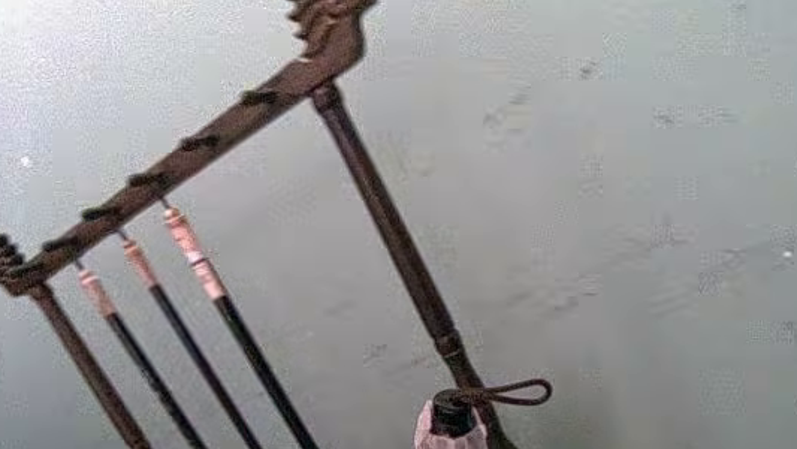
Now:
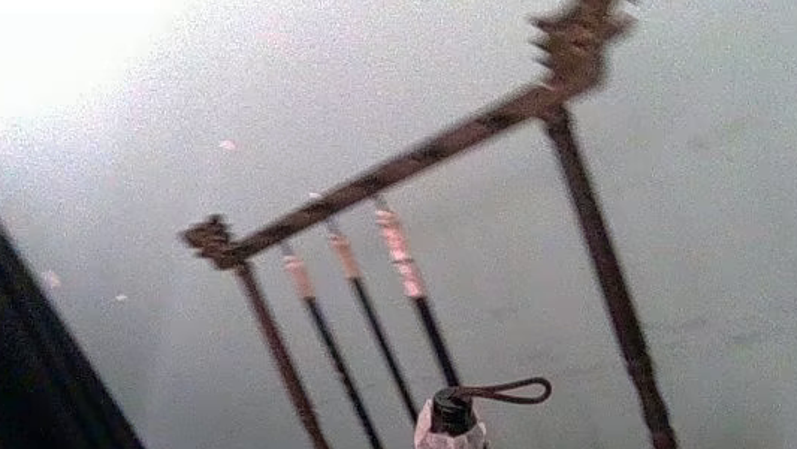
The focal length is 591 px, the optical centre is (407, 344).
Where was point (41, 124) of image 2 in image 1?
out of view
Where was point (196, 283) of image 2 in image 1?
[13, 317]
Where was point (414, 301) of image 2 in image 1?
[218, 303]
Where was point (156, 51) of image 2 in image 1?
out of view
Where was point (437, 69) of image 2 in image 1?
[232, 62]
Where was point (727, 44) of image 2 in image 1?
[500, 20]
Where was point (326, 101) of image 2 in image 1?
[124, 104]
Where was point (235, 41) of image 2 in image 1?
[13, 43]
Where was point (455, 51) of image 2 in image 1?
[247, 42]
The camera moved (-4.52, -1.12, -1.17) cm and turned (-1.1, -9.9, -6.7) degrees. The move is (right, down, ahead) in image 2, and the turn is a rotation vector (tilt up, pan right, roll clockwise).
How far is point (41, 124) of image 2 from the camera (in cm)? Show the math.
Same point in image 1: out of view, so can't triangulate
Depth by eye ≈ 74.8 cm
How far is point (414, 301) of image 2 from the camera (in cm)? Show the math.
Same point in image 1: (218, 303)
Lens distortion: small
Corrected for the turn = (218, 303) rotated by (1.1, 9.9, 6.7) degrees = (332, 278)
Disparity in x = 332 - 414 = -82 px
Pixels from centre = 332 - 407 = -75 px
Depth = (focal length * move right - pixels from centre * move ahead) / disparity = (591 * (-4.52) - (-75) * (-1.17)) / (-82) = (-2671.32 - 87.75) / (-82) = -2759.07 / (-82) = 33.6 cm
